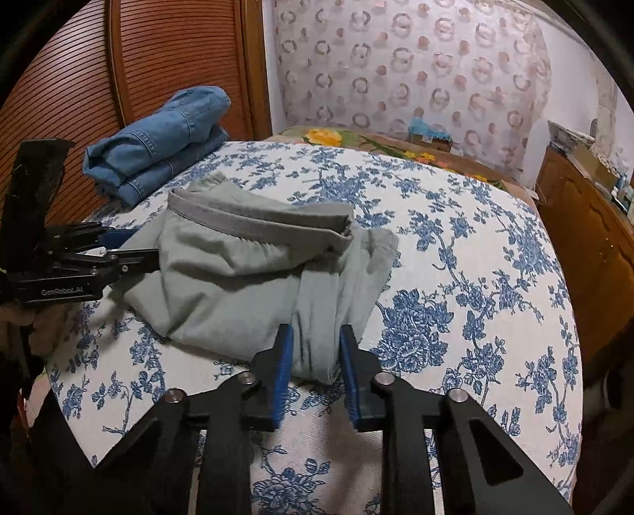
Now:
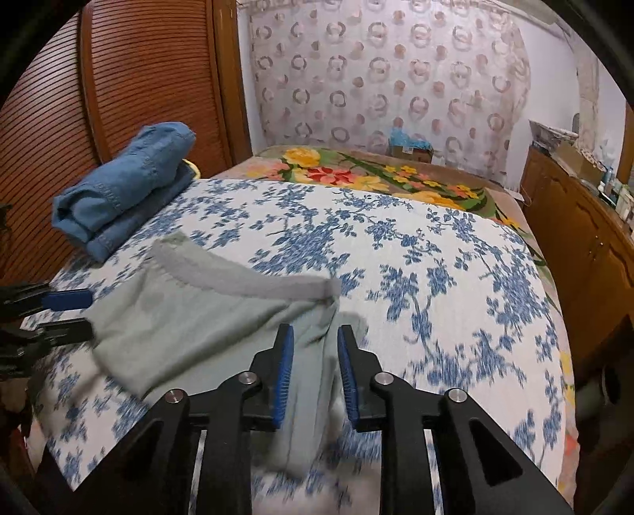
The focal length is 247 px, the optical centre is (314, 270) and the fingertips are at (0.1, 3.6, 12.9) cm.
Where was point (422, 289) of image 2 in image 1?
[446, 232]
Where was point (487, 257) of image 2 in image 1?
[502, 217]
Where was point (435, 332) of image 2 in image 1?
[459, 265]
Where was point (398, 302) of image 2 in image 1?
[426, 238]
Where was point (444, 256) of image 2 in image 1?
[464, 211]
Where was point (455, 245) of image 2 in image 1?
[473, 204]
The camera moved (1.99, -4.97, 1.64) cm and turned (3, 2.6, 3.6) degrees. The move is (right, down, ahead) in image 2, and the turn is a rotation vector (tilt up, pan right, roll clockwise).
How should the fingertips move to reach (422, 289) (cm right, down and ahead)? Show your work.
Match in image 1: (446, 232)
Lens distortion: too large to triangulate
Estimated depth ~ 19.9 cm
Right of the camera ~ 9.4 cm
Down from the camera ~ 1.6 cm
Offset = (right, down, depth) - fingertips = (9.4, 1.6, 19.9) - (0.1, 3.6, 12.9) = (9.3, -2.0, 7.0) cm
Between the fingers? no
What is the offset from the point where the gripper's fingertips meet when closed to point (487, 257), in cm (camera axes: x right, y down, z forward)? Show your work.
Match in image 1: (502, 217)
Lens distortion: too large to triangulate
Estimated depth ~ 22.3 cm
Right of the camera ~ 19.1 cm
Down from the camera ~ -1.5 cm
Offset = (right, down, depth) - fingertips = (19.1, -1.5, 22.3) - (0.1, 3.6, 12.9) = (19.0, -5.1, 9.4) cm
Between the fingers? no
